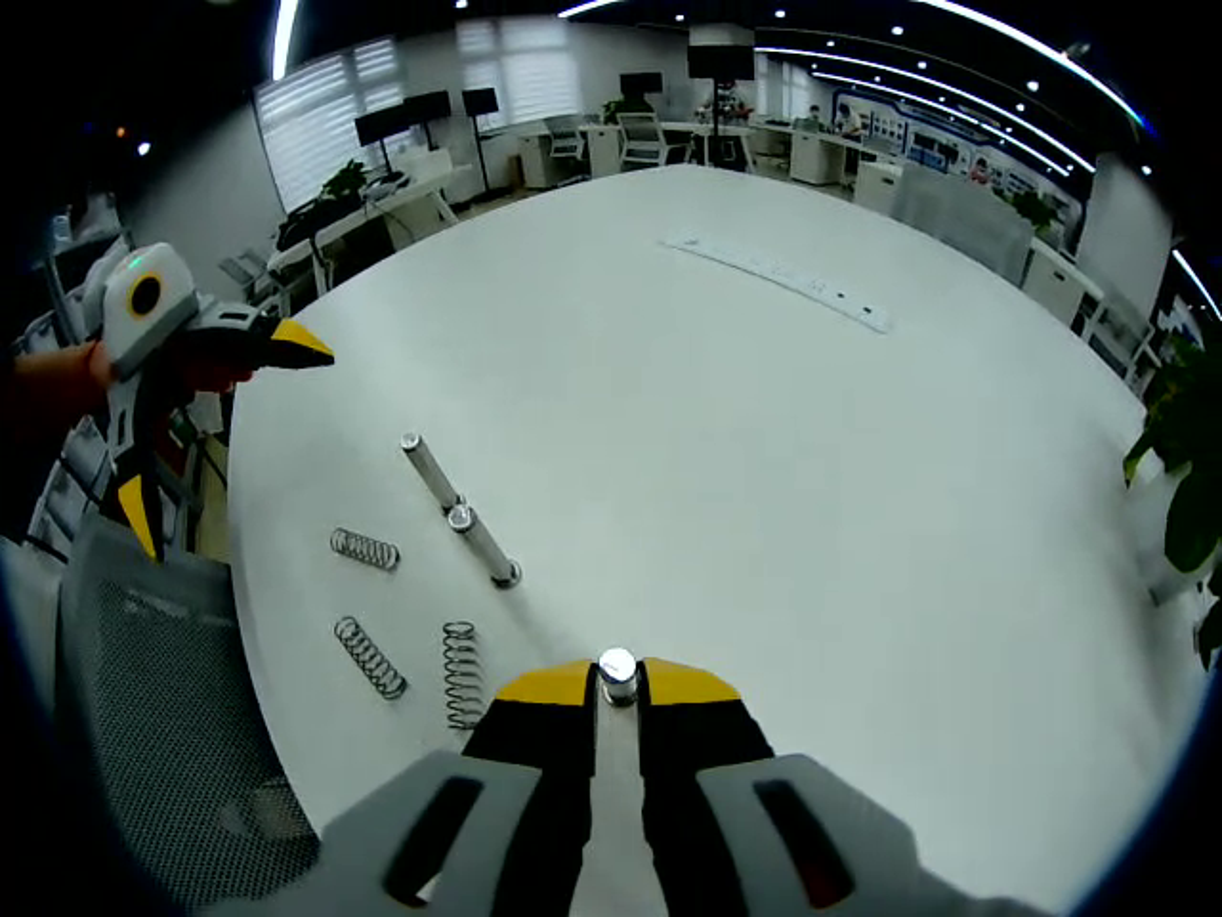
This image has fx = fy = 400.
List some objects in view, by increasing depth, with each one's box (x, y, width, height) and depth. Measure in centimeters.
- metal coil spring: [334, 615, 75, 86]; 16.1 cm
- metal coil spring: [443, 621, 40, 109]; 16.9 cm
- metal coil spring: [330, 527, 71, 44]; 20.4 cm
- white desk: [229, 166, 976, 743]; 23.3 cm
- white plastic strip: [661, 235, 231, 99]; 36.3 cm
- white desk: [267, 164, 205, 130]; 153.2 cm
- white office chair: [617, 113, 70, 55]; 258.7 cm

